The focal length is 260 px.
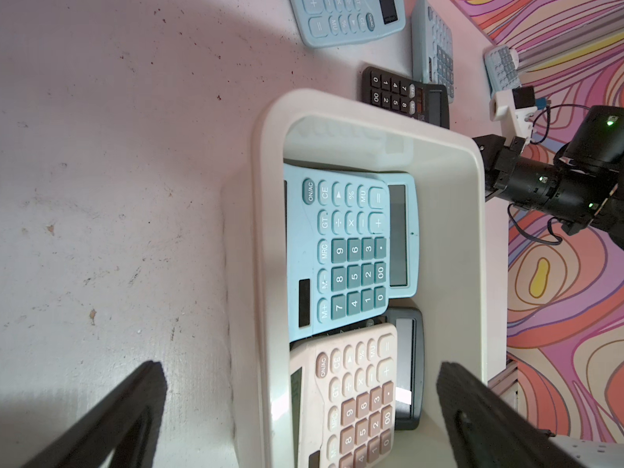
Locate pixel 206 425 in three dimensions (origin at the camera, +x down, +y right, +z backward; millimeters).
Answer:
(161, -95, -239)

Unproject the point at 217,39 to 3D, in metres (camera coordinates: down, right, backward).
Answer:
(-0.166, -0.086, -0.237)

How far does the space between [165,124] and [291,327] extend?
18.3cm

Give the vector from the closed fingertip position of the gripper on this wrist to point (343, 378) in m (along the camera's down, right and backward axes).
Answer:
(0.062, 0.025, -0.121)

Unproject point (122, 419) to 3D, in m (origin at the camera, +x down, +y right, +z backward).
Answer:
(0.046, -0.050, -0.070)

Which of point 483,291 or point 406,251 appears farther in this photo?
point 406,251

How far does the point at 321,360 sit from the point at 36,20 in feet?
0.96

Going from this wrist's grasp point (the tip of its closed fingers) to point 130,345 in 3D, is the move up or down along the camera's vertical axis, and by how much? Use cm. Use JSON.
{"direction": "down", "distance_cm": 3.1}

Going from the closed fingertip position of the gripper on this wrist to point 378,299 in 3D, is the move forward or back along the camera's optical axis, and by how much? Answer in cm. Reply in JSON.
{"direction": "forward", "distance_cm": 14.5}

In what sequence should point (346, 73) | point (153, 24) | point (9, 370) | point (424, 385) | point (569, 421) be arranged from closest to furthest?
point (9, 370) → point (153, 24) → point (424, 385) → point (346, 73) → point (569, 421)

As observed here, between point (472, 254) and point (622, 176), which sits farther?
point (622, 176)

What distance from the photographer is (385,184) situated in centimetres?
24.5

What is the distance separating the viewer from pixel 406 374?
0.27 metres

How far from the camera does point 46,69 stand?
175 mm

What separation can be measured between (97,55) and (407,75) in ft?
1.27

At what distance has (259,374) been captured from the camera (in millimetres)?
116

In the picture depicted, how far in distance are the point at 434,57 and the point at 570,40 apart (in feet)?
1.56

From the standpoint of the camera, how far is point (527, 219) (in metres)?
0.66

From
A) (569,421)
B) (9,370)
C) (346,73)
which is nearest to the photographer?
(9,370)

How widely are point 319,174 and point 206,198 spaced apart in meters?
0.11

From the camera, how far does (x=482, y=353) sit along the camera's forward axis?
0.23 metres

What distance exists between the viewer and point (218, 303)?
0.795 feet

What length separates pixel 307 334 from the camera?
0.20m

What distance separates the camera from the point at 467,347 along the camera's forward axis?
244mm

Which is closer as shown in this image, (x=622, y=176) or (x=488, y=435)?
(x=488, y=435)

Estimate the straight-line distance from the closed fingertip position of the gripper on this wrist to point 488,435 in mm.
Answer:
54

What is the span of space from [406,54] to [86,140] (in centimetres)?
42.2
